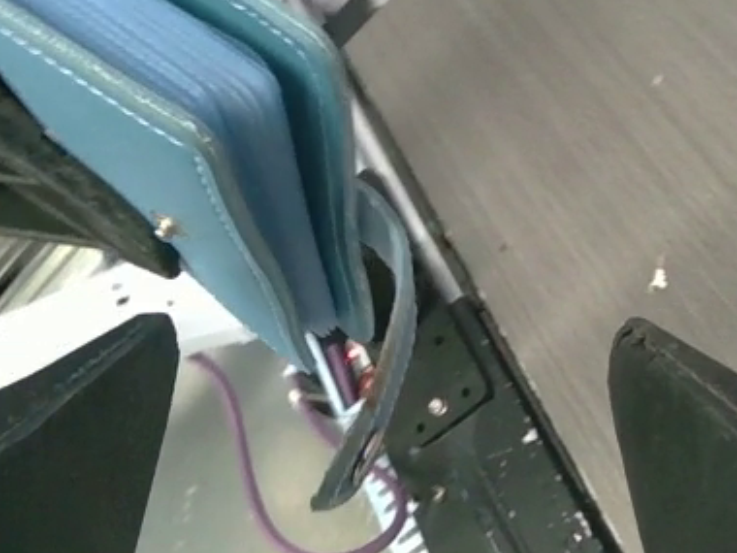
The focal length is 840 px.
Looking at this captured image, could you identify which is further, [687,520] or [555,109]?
[555,109]

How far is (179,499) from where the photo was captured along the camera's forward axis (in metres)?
0.69

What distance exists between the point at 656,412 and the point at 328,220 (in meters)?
0.06

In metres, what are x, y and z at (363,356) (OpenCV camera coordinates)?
(-0.003, 0.055, 0.595)

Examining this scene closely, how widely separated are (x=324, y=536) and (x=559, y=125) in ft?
1.04

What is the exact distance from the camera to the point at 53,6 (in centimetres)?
11.6

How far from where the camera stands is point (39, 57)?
11.7 cm

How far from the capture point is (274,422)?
0.64m

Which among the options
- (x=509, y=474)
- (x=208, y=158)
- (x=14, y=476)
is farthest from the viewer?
(x=509, y=474)

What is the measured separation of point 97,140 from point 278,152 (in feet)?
0.12

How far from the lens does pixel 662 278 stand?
18.37 inches

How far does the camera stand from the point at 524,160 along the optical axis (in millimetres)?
541

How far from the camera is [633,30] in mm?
508

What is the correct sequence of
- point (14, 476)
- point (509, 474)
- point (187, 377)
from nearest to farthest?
point (14, 476) < point (509, 474) < point (187, 377)

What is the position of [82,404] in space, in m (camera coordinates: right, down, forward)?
(-0.035, 0.016, 0.106)

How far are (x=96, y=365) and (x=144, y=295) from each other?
35.5 cm

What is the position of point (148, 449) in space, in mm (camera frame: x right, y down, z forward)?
(-34, 27, 135)

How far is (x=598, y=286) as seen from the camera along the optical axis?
1.608 ft

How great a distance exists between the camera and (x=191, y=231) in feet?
0.49

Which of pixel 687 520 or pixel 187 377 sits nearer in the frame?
pixel 687 520

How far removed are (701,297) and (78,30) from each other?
405 millimetres
